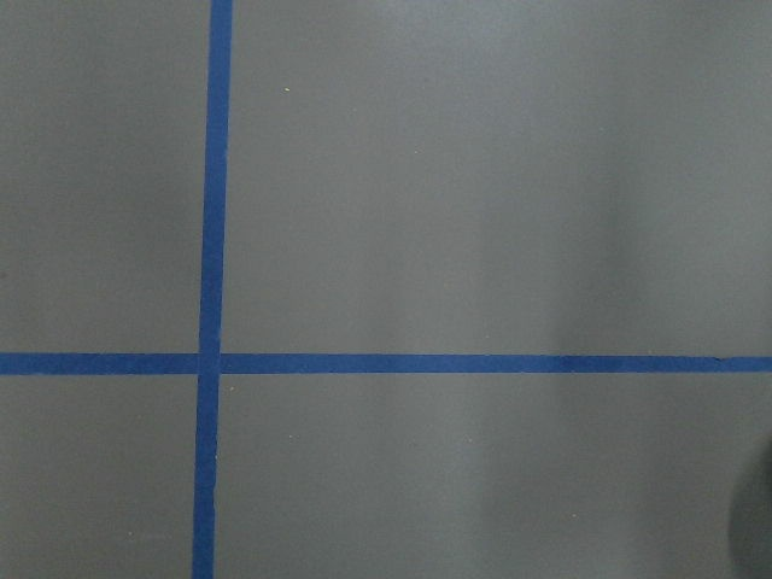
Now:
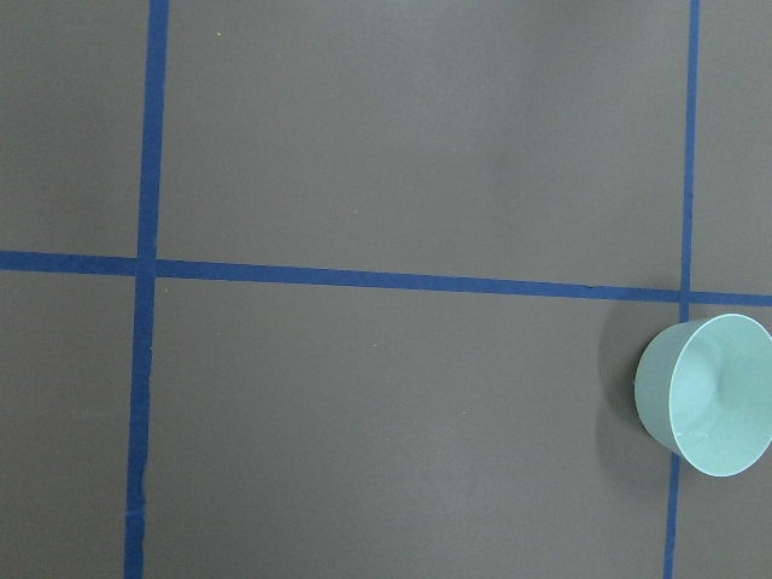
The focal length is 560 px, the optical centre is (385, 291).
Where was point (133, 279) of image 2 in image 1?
[195, 377]
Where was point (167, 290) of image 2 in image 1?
[232, 388]
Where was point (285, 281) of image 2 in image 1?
[365, 371]
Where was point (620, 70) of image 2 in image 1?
[750, 100]
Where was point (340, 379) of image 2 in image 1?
[430, 482]
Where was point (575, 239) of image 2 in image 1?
[702, 303]
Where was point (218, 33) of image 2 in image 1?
[287, 89]
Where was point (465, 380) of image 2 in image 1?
[574, 477]
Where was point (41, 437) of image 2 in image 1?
[95, 563]
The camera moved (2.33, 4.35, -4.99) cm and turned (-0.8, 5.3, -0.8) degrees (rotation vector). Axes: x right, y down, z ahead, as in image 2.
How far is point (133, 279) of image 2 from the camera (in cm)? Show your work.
Same point in image 1: (195, 377)
Lens distortion: small
Without the rotation = (195, 377) rotated by (0.8, -5.3, 0.8) degrees = (134, 369)
Disparity in y = 369 - 279 = 90 px
Pixels from centre = 369 - 291 = 78 px
Depth = (focal length × move down - pixels from centre × move ahead) / disparity = (560 × 4.35 - 78 × (-4.99)) / 90 = (2436 - (-389.22)) / 90 = 2825.22 / 90 = 31.4 cm
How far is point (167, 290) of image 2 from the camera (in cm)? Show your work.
Same point in image 1: (232, 388)
Lens distortion: small
Without the rotation = (232, 388) rotated by (0.8, -5.3, 0.8) degrees = (174, 380)
Disparity in y = 380 - 290 = 90 px
Pixels from centre = 380 - 291 = 89 px
Depth = (focal length × move down - pixels from centre × move ahead) / disparity = (560 × 4.35 - 89 × (-4.99)) / 90 = (2436 - (-444.11)) / 90 = 2880.11 / 90 = 32.0 cm
